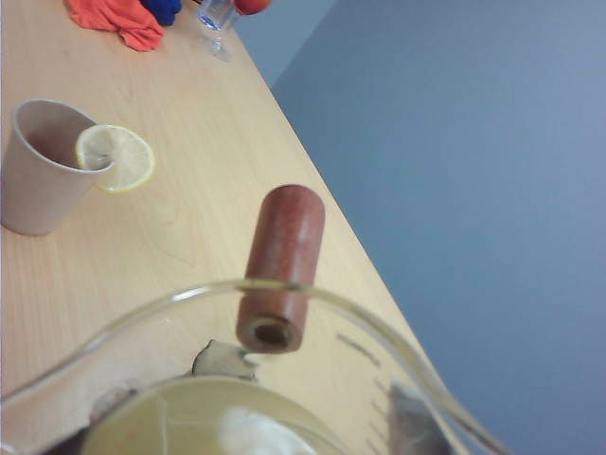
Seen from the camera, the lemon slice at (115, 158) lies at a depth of 0.344 m.
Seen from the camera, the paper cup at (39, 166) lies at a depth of 0.301 m.
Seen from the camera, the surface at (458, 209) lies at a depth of 1.686 m.
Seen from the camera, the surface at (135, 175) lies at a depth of 0.351 m.
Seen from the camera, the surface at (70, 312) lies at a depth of 0.340 m.
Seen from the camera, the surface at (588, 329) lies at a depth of 1.342 m.
